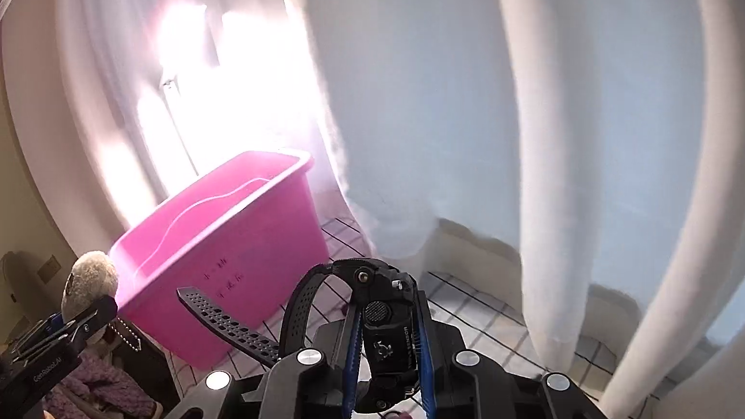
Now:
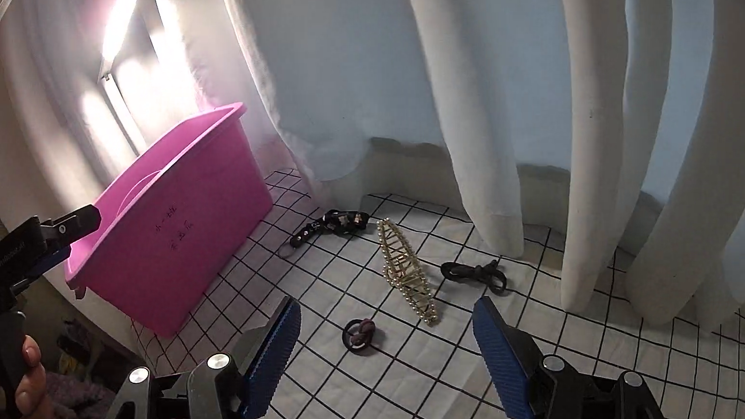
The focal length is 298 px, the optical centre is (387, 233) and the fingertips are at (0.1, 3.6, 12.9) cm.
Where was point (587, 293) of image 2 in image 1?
[621, 418]
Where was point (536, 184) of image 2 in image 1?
[600, 303]
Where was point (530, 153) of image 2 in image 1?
[605, 276]
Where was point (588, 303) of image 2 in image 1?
out of view
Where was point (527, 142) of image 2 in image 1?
[606, 265]
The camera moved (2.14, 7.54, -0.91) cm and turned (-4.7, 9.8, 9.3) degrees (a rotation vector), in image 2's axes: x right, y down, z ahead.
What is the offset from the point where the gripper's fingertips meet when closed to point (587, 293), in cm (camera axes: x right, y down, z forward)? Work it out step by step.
Same point in image 1: (621, 418)
Lens distortion: too large to triangulate
Depth by eye: about 22.9 cm
Right of the camera: about 18.8 cm
Down from the camera: about 5.7 cm
Offset = (right, down, depth) - fingertips = (18.8, 5.7, 22.9) - (0.1, 3.6, 12.9) = (18.7, 2.1, 10.0) cm
Between the fingers? no
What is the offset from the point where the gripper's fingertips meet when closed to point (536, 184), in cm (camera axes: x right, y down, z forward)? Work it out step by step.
Same point in image 1: (600, 303)
Lens distortion: too large to triangulate
Depth by eye: about 30.8 cm
Right of the camera: about 17.2 cm
Down from the camera: about -5.6 cm
Offset = (right, down, depth) - fingertips = (17.2, -5.6, 30.8) - (0.1, 3.6, 12.9) = (17.1, -9.2, 17.9) cm
Between the fingers? no
